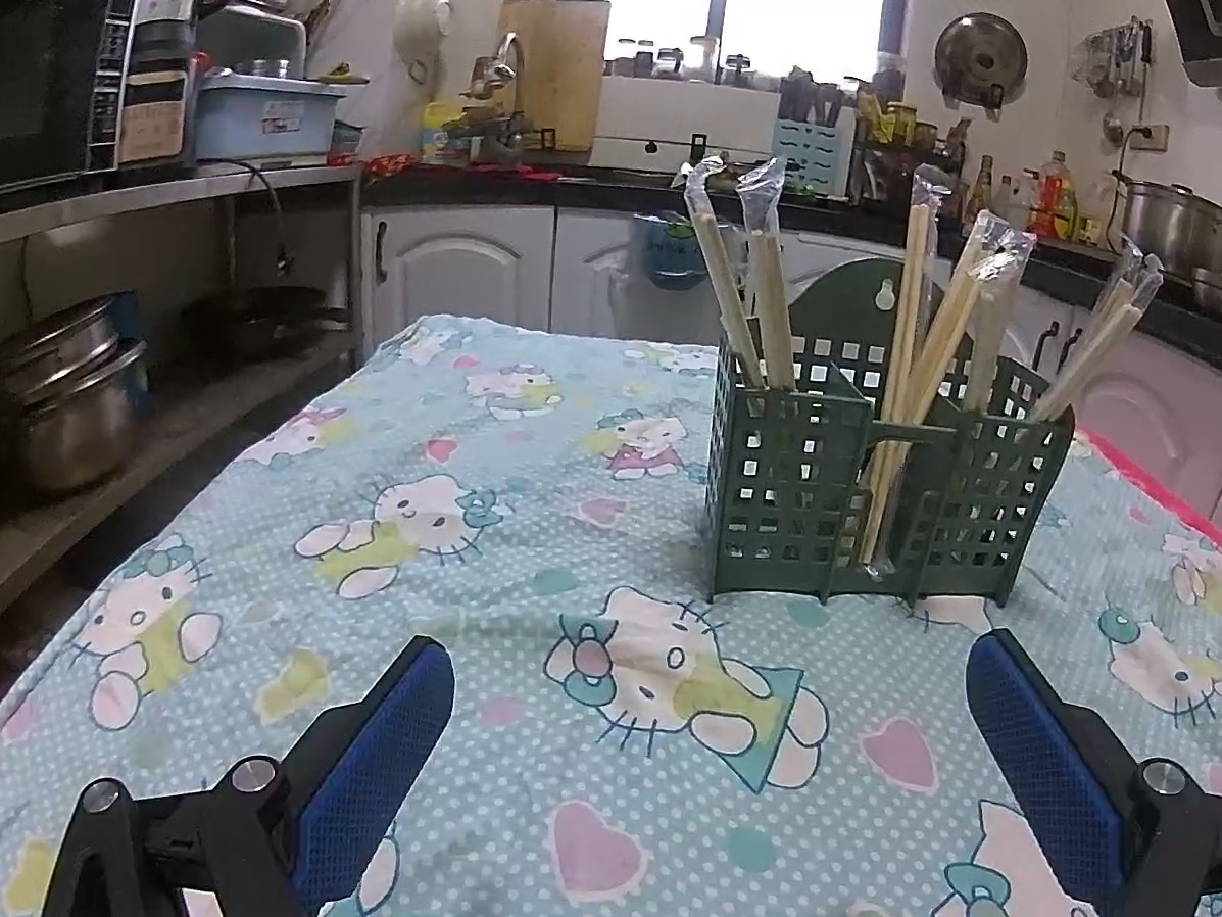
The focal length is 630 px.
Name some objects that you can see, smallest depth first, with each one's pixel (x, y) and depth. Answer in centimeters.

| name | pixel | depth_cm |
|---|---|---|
| green plastic utensil basket | [787, 501] | 28.5 |
| light blue plastic bin | [240, 116] | 68.1 |
| black frying pan | [236, 328] | 89.1 |
| metal pot lid | [979, 57] | 139.0 |

